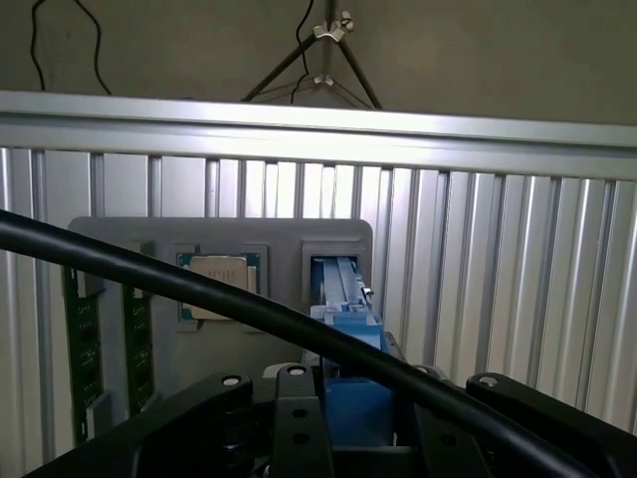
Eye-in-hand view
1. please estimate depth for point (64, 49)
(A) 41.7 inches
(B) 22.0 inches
A
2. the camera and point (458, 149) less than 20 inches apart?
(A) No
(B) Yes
B
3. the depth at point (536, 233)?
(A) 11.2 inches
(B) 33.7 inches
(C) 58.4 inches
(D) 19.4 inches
A
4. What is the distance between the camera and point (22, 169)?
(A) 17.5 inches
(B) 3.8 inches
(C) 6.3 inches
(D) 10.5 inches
D
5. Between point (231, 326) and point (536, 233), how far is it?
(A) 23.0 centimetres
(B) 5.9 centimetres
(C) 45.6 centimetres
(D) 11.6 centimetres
A
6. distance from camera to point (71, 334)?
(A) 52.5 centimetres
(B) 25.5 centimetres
B
